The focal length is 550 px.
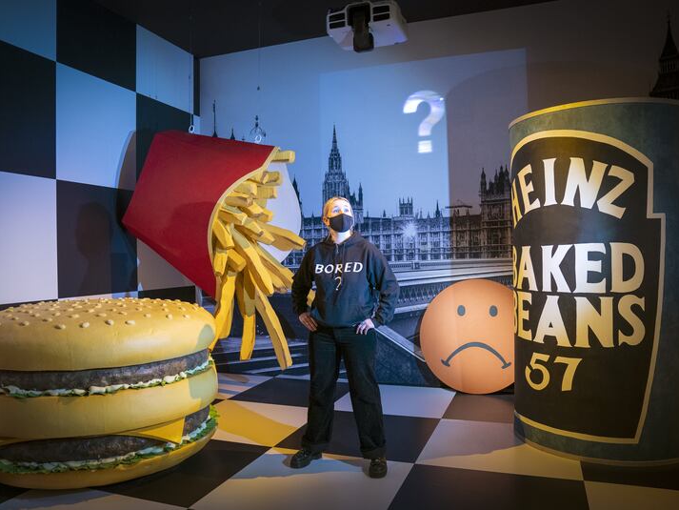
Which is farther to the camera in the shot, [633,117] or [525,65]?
[525,65]

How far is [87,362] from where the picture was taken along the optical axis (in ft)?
6.83

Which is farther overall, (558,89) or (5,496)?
(558,89)

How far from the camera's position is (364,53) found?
4076 mm

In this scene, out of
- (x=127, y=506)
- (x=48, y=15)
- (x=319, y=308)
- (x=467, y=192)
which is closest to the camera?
(x=127, y=506)

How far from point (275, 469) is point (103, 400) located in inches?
31.3

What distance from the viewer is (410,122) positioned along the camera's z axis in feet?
13.0

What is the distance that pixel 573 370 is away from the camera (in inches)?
102

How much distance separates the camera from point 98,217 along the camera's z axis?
3.50m

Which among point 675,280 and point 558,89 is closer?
point 675,280

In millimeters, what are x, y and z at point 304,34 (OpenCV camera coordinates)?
(-267, -1668, 4181)

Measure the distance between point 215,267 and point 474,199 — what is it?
1.83 m

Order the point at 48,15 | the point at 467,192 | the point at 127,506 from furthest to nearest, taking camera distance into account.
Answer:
the point at 467,192 → the point at 48,15 → the point at 127,506

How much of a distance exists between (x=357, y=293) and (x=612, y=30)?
253 cm

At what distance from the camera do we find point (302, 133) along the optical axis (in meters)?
4.28

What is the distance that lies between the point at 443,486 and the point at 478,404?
1.26m

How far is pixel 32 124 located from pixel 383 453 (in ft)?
8.44

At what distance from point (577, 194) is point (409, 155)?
1.56 meters

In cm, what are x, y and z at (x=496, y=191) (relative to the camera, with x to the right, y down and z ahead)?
(107, -43, 376)

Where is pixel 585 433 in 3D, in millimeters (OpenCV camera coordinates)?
(1130, 819, 2552)

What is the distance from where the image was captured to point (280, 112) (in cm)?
437

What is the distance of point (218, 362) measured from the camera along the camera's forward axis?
14.4ft

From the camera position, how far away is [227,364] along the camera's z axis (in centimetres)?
437
